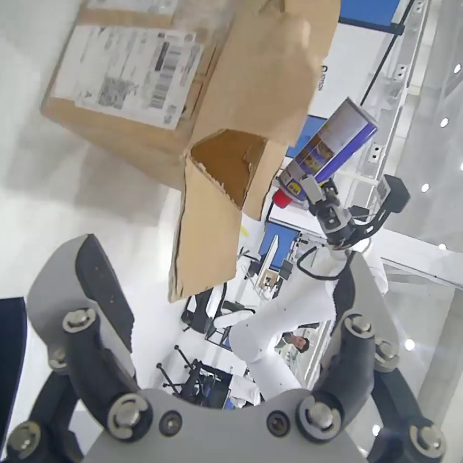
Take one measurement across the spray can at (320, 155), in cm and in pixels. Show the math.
Real size ≈ 19.2 cm
Edges: (274, 202), (365, 111)
Size in the image = sqrt((365 - 274)^2 + (202 - 111)^2) = 129 px
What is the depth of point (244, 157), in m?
0.503
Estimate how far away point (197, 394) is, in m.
3.102
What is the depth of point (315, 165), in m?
0.393
